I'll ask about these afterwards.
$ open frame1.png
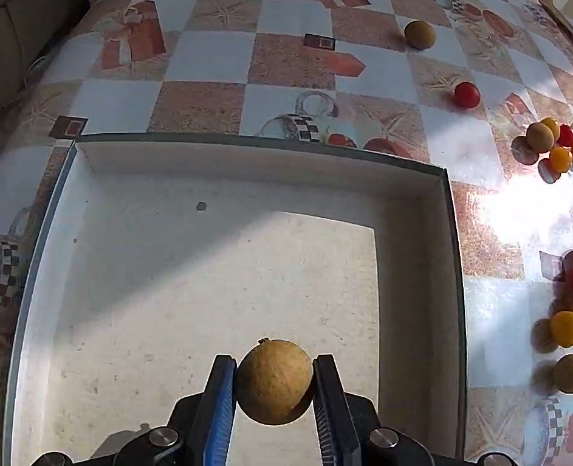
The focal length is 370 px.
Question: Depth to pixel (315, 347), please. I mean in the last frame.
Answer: 18.0 centimetres or so.

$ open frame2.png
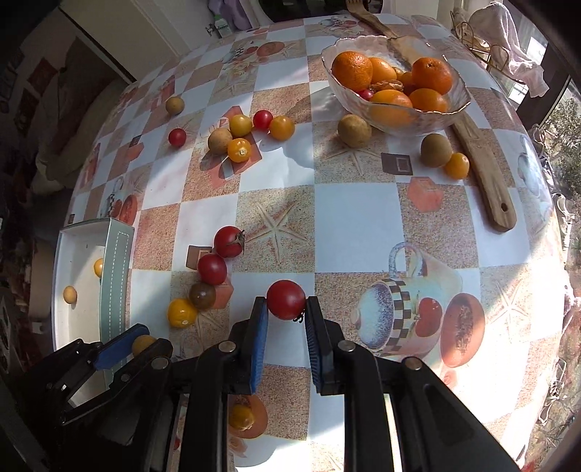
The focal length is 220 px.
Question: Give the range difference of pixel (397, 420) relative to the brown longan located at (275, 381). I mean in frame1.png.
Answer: I'd say 6.5 centimetres.

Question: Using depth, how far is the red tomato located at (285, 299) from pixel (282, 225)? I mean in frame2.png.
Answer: Looks like 6.3 centimetres.

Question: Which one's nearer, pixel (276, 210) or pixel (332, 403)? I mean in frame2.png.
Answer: Pretty sure it's pixel (332, 403).

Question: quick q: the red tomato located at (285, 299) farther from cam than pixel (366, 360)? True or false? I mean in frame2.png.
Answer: true

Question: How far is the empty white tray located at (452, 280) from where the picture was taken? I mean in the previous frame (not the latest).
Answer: The camera is 17.7 centimetres from the empty white tray located at (452, 280).

